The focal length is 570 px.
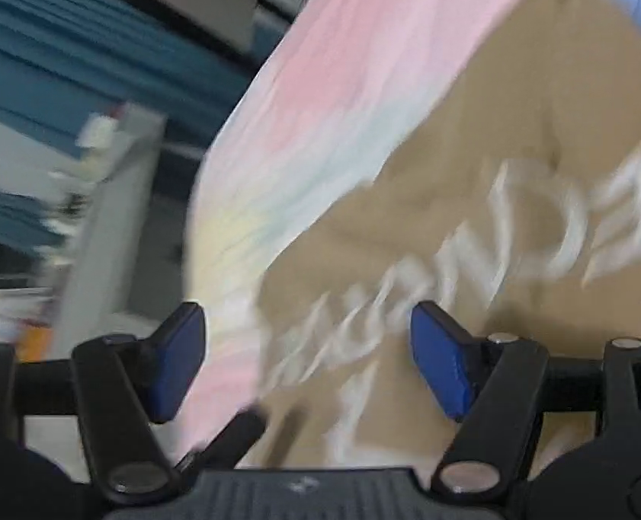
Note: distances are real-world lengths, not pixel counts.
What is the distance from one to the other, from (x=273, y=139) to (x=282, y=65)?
10.1 centimetres

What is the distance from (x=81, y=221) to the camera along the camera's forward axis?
1.52 metres

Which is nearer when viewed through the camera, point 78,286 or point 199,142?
point 78,286

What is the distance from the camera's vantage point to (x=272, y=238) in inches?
20.64

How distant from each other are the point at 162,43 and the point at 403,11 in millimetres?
1541

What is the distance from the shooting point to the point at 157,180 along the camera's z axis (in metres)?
2.06

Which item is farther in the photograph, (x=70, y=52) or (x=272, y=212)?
(x=70, y=52)

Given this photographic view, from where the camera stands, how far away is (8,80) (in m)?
1.80

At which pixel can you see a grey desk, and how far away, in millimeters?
(114,196), 1613 millimeters

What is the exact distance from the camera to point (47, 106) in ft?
6.24

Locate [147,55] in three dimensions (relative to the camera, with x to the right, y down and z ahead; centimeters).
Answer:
(-59.5, -68.9, 177.8)

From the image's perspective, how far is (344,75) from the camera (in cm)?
50.0

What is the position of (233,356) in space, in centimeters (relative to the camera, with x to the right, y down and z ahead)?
(-8.1, 9.2, 52.4)

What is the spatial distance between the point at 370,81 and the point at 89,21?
5.234 feet

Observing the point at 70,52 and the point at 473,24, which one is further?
the point at 70,52

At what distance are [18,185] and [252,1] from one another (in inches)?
45.65

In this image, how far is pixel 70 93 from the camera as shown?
73.54 inches

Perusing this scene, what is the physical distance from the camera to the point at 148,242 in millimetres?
2039
